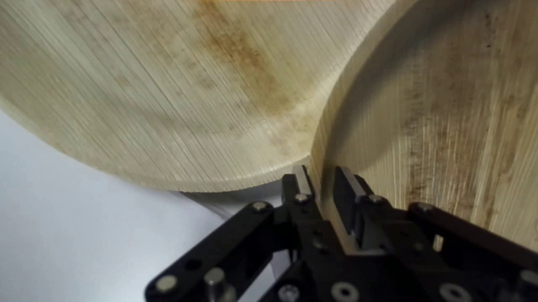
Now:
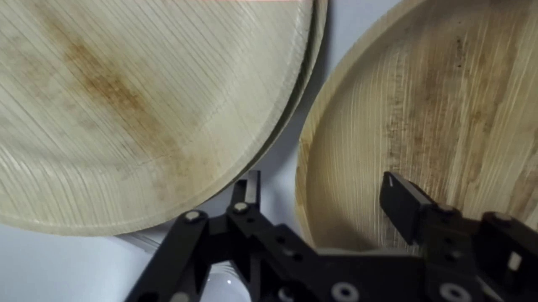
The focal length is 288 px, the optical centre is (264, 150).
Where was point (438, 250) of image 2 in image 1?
on the gripper
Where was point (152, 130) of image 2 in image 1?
[268, 89]
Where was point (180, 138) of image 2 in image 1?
[295, 98]
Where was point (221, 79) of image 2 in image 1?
[343, 36]
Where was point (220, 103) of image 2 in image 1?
[340, 61]
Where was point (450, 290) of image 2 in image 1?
on the gripper
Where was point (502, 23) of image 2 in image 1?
out of view
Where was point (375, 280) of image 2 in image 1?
on the gripper
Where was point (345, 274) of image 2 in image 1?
on the gripper
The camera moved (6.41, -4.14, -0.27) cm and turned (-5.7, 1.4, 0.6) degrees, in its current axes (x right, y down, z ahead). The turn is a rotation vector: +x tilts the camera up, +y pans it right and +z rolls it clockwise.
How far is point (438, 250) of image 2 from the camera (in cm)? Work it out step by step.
Same point in image 1: it moves with the camera, so can't triangulate
Estimated depth ≈ 8.9 cm
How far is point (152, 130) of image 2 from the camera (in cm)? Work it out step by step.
Same point in image 1: (268, 89)
Lens distortion: small
Without the rotation = (268, 89) rotated by (5.7, -1.4, -0.6) degrees = (260, 58)
Parallax in x = 260 - 152 = 108 px
Pixels from centre = 260 - 264 = -4 px
Depth = (focal length * move right - pixels from centre * move ahead) / parallax = (288 * 6.41 - (-4) * (-0.27)) / 108 = (1846.08 - 1.08) / 108 = 1845 / 108 = 17.1 cm
